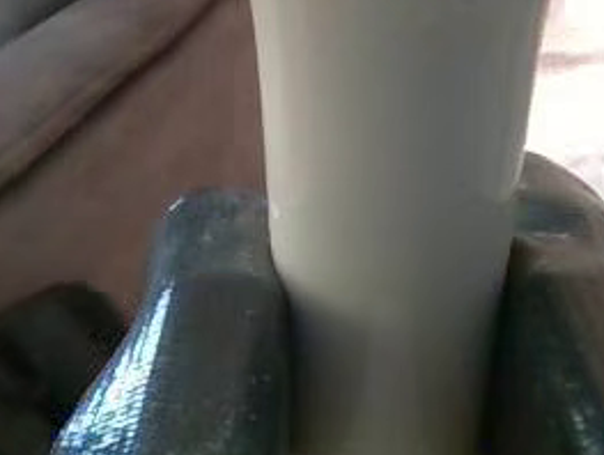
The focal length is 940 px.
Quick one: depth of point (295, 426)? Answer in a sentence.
The camera sees point (295, 426) at a depth of 9.0 centimetres.
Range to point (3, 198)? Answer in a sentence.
Measured from the camera, point (3, 198) is 92.7 centimetres away.
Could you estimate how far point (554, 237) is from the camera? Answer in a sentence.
Seen from the camera, point (554, 237) lies at a depth of 8.3 centimetres.
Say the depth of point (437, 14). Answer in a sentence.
The range from the camera to point (437, 14) is 6.2 centimetres.
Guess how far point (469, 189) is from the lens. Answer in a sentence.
From the viewpoint of this photo, point (469, 189) is 7.1 centimetres away.
